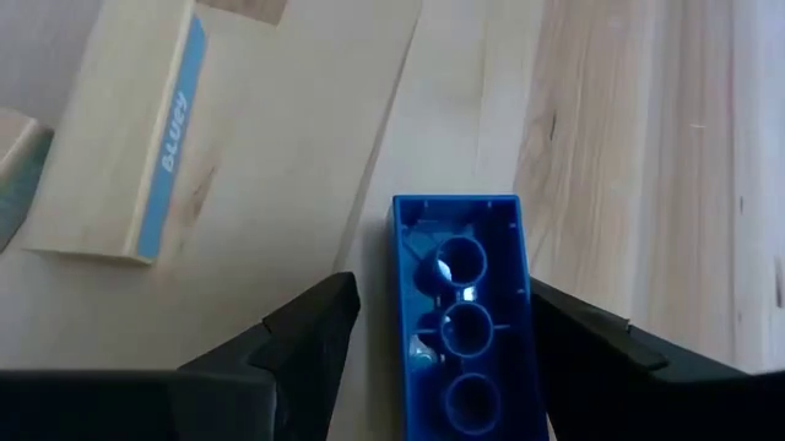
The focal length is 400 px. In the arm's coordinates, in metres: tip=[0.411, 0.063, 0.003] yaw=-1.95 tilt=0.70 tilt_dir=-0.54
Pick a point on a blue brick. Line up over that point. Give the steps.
Blue brick: at (463, 320)
Where the gripper would land: (440, 293)
Gap right in the picture ≈ 0.002 m
Gap up in the picture ≈ -0.009 m
Picture right, in the arm's axes = (cos(yaw), sin(yaw)) = (cos(-1.95), sin(-1.95)) = (-0.370, -0.929)
Picture up, in the arm's axes = (-sin(yaw), cos(yaw)) = (0.929, -0.370)
Move = gap right · picture right + gap up · picture up = 0.002 · (-0.370, -0.929) + (-0.009) · (0.929, -0.370) = (-0.009, 0.001) m
Target = tip + move = (0.411, 0.063) + (-0.009, 0.001) = (0.402, 0.064) m
Length of the move = √((-0.009)² + 0.001²) = 0.009 m
Lined up already (within 0.02 m)? 0.009 < 0.02, so yes
